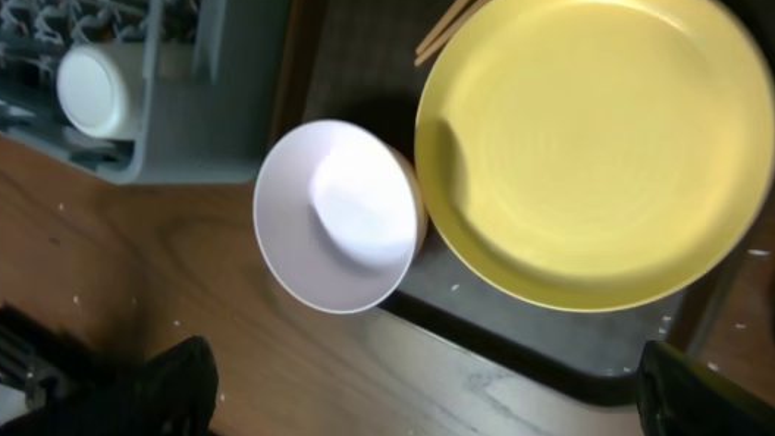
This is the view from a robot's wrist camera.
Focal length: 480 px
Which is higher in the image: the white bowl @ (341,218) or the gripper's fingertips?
The white bowl @ (341,218) is higher in the image.
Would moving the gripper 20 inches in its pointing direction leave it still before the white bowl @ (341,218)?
No.
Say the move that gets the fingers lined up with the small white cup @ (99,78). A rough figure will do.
8 inches left; 1 inch up.
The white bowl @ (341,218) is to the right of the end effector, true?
No.
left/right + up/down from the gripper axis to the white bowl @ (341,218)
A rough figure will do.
The gripper should go 2 inches left and 3 inches down.
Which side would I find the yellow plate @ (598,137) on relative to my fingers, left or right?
Right.
